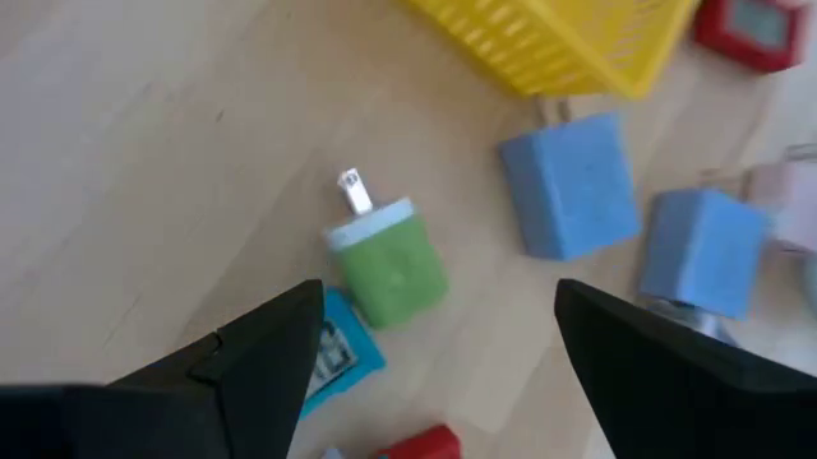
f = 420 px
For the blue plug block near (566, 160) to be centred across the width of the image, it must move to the left.
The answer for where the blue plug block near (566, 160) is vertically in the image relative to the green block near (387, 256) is up.
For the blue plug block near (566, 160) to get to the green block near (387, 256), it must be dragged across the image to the left.
